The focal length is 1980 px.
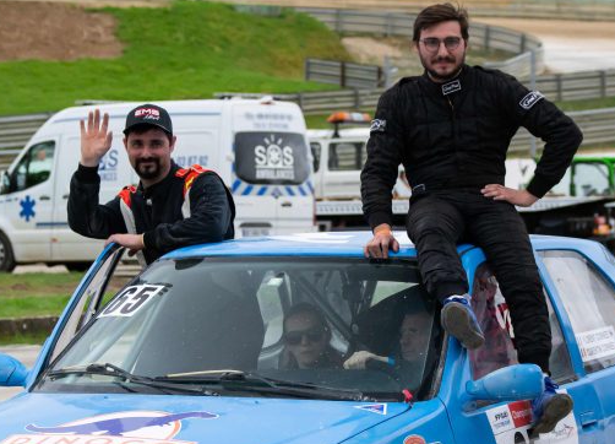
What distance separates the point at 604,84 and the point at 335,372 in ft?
199

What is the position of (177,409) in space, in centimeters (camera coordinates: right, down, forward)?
(-42, 60, 634)

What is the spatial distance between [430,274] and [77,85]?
5839 cm

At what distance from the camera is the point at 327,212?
29.6m

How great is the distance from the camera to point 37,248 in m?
32.1

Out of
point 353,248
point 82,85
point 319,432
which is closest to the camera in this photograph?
point 319,432

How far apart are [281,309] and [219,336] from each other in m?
0.23

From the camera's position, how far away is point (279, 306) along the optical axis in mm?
6924

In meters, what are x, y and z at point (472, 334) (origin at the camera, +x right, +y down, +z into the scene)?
(0.55, 0.37, 6.58)

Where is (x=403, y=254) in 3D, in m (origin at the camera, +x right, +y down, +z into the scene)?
(0.34, 0.12, 7.04)

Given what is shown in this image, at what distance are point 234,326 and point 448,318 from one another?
31.5 inches

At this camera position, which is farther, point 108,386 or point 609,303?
point 609,303

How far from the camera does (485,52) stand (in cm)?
7516

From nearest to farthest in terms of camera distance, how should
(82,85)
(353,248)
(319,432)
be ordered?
(319,432) → (353,248) → (82,85)

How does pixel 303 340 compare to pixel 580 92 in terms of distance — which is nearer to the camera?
pixel 303 340

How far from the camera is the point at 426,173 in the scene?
7.45m

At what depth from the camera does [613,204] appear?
35.7 meters

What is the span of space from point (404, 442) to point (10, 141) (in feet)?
161

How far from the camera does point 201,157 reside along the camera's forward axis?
93.5 feet

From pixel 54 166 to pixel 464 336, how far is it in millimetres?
25290

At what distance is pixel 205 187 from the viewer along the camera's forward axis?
8328 mm

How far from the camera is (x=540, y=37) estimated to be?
79875 millimetres

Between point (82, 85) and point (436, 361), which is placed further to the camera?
point (82, 85)
